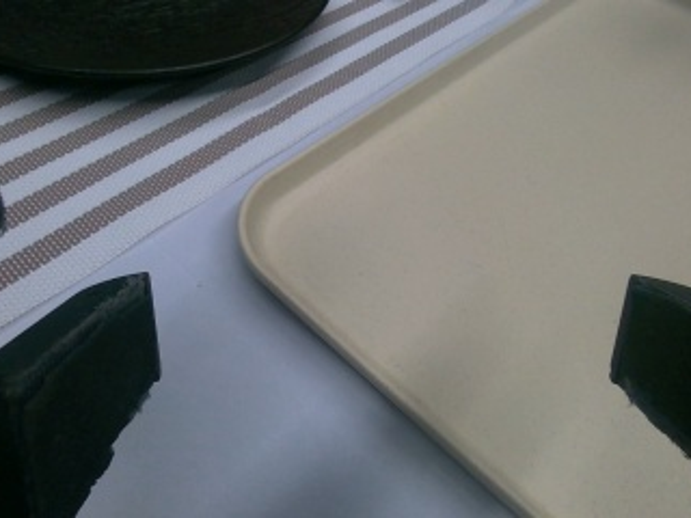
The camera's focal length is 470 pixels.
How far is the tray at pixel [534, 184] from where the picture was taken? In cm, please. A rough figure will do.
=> 22
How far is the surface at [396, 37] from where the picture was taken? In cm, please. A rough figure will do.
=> 28
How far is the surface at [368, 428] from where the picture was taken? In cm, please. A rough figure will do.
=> 15
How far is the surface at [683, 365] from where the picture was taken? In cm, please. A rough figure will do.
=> 7
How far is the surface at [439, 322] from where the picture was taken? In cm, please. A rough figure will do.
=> 17
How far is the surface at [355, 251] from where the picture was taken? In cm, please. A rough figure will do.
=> 18
